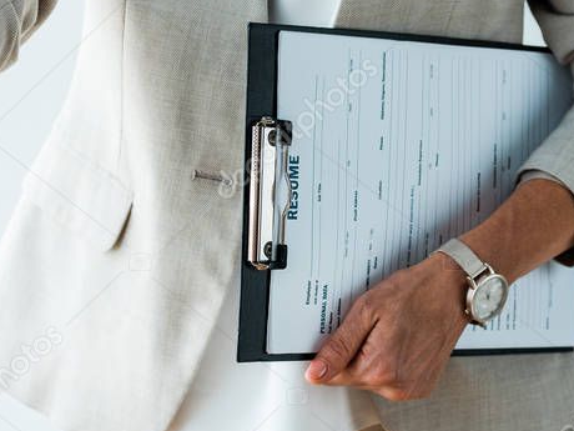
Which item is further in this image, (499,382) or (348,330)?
(499,382)

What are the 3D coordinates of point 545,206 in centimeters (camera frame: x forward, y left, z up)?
(91, -21, 1)

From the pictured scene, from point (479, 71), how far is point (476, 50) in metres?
0.02

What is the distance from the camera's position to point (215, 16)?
0.89 meters

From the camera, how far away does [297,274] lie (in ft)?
2.62

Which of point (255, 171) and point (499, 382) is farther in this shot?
point (499, 382)

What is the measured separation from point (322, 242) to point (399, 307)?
0.07 m

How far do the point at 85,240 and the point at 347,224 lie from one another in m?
0.26

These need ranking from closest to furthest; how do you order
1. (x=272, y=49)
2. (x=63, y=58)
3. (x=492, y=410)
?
(x=272, y=49), (x=492, y=410), (x=63, y=58)

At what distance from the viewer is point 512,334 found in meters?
0.93

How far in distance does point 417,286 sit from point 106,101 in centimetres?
31

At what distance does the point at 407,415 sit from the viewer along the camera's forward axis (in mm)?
921

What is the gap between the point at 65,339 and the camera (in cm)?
98

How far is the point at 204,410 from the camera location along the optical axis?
95 cm

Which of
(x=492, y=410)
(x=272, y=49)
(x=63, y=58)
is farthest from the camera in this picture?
(x=63, y=58)

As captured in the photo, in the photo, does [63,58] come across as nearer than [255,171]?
No

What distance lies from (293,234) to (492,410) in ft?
0.91

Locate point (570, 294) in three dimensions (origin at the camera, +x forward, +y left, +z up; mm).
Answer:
(989, -243, -67)

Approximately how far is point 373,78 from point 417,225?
125 millimetres

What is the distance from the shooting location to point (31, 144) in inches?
74.4

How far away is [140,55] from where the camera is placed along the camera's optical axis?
2.98 ft

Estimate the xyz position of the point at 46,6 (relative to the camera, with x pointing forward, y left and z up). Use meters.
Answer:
(0.94, 0.20, 0.17)

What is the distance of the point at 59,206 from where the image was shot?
0.99m
